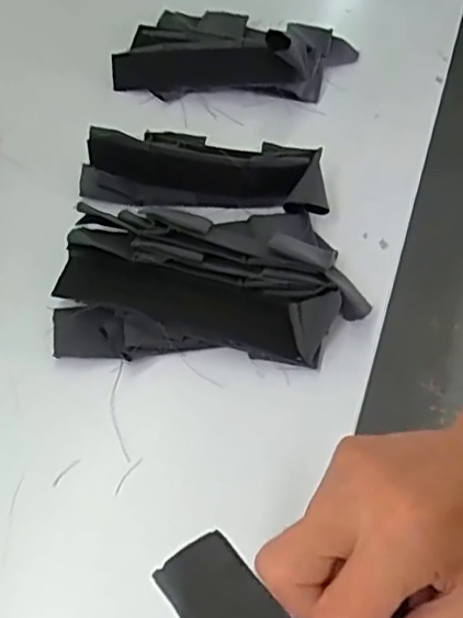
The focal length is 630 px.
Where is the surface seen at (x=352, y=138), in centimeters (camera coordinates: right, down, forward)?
(11.9, -16.8, 61.0)

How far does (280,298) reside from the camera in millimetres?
460

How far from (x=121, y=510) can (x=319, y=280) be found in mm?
202

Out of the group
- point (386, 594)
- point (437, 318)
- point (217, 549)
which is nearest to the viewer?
point (386, 594)

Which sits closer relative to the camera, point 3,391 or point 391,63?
point 3,391

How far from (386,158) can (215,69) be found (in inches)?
7.94

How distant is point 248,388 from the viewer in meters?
0.443

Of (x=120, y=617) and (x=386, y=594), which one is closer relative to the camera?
(x=386, y=594)

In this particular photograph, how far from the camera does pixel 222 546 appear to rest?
0.280 meters

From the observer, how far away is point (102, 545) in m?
0.380

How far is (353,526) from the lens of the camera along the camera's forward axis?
213 millimetres

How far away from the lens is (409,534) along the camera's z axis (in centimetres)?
20.4

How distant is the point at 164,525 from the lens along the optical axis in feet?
1.277

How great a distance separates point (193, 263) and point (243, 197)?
109mm

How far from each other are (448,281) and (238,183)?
3.620 ft

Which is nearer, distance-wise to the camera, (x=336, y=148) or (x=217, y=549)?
(x=217, y=549)

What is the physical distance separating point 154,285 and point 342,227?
0.569 feet

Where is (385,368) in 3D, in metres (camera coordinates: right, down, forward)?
(0.332, 0.126, 1.383)

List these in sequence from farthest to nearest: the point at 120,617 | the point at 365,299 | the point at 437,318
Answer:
the point at 437,318 → the point at 365,299 → the point at 120,617

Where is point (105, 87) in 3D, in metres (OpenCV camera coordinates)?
(-0.135, -0.238, 0.654)

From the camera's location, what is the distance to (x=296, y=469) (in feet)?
1.354

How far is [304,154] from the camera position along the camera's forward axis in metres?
0.513

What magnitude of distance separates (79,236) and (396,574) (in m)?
0.335
